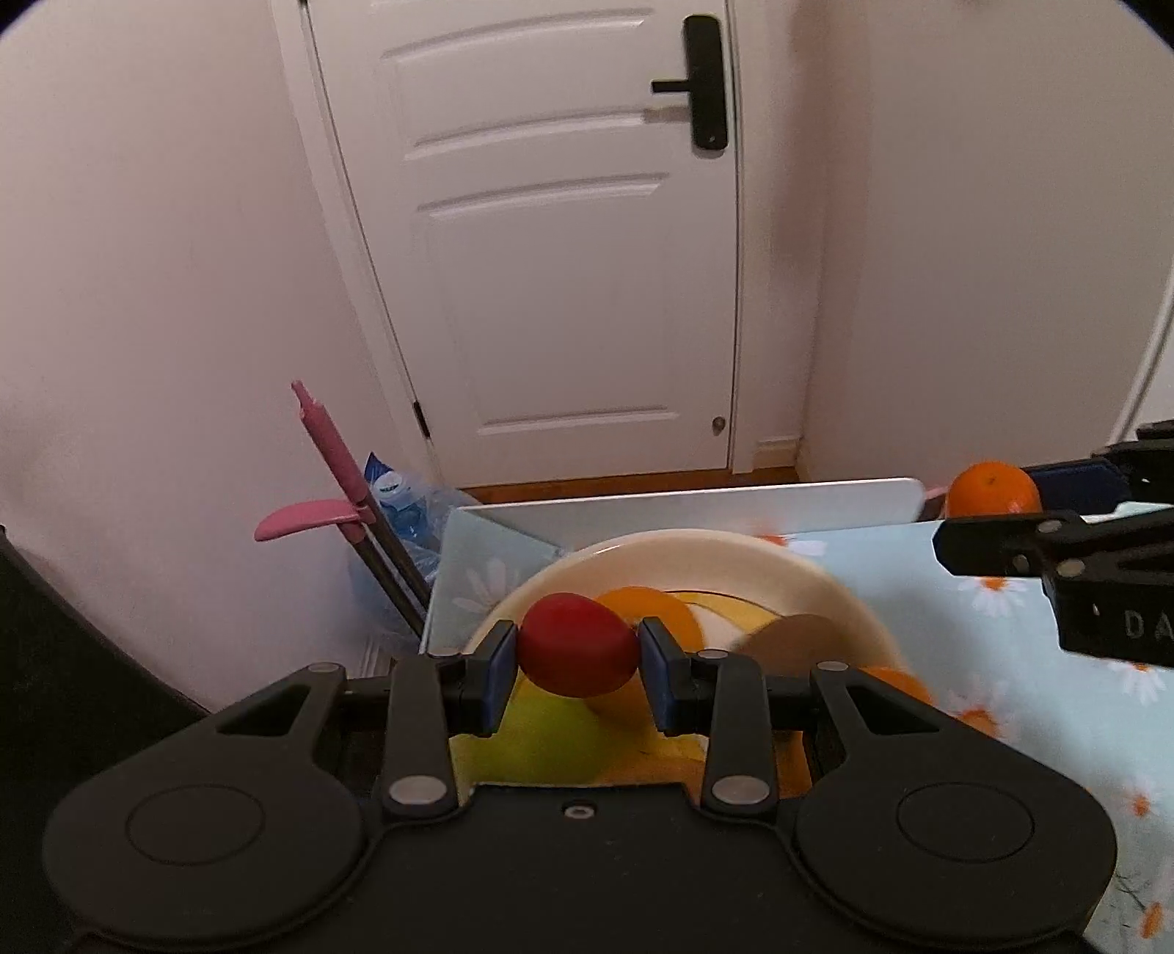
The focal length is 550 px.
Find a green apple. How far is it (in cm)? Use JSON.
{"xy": [544, 741], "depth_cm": 19.0}
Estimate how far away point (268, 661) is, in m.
0.750
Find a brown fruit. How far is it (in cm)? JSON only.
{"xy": [792, 638], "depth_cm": 21.9}
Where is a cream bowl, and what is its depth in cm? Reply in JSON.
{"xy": [770, 569], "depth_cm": 26.1}
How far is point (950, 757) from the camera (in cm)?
5.9
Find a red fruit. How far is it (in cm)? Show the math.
Pixel: (578, 653)
Edges: (555, 694), (600, 603)
Size in the image = √((600 - 555)² + (694 - 603)²) = 102 px
Real size ≈ 2.8 cm
Depth = focal length × real size / size in the image = 550 × 2.8 / 102 = 15.1 cm
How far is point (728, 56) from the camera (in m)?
0.720
